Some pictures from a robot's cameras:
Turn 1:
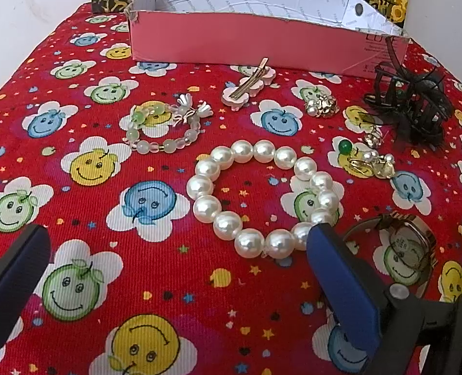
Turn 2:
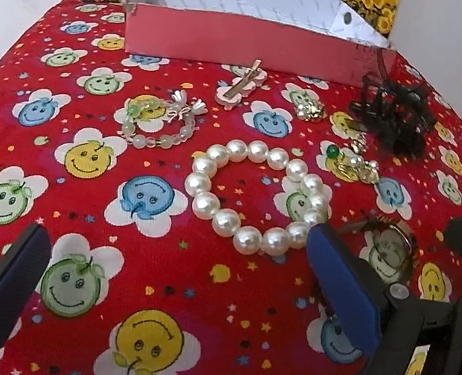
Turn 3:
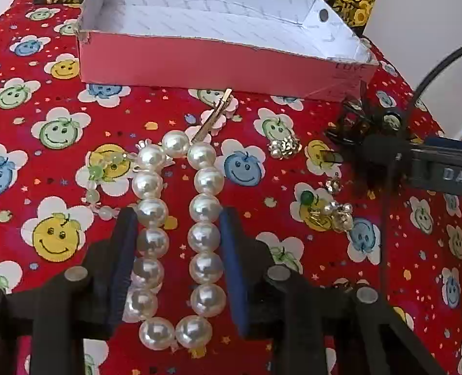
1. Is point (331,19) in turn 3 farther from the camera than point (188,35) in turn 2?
Yep
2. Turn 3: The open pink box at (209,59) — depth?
203 millimeters
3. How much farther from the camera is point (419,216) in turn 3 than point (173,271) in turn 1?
108 millimeters
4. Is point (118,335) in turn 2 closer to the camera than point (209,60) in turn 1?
Yep
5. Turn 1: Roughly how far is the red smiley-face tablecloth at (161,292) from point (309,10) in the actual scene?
396 millimeters
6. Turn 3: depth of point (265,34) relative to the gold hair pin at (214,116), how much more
111 millimeters
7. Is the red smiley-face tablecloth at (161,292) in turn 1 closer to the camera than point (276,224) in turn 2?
Yep
